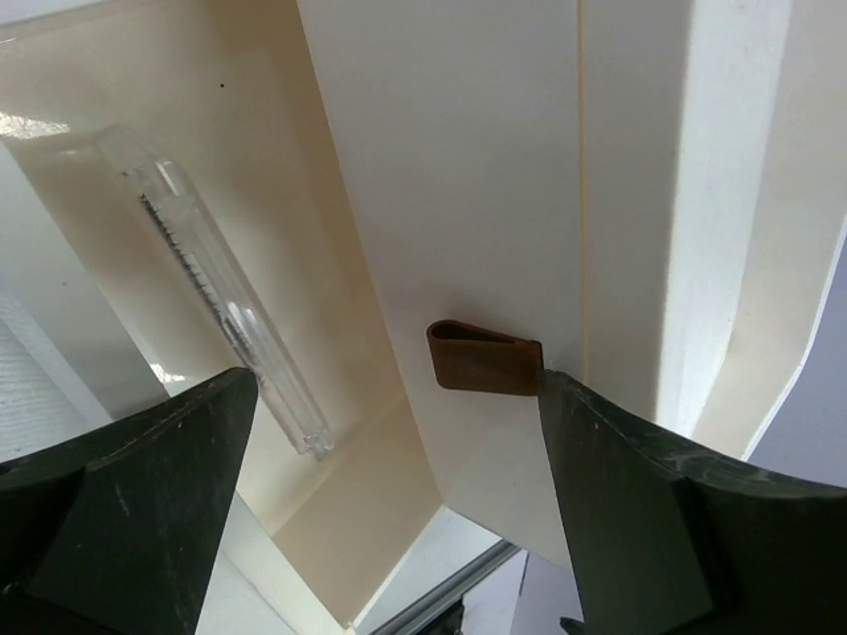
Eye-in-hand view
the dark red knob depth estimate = 6.1 inches
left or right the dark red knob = right
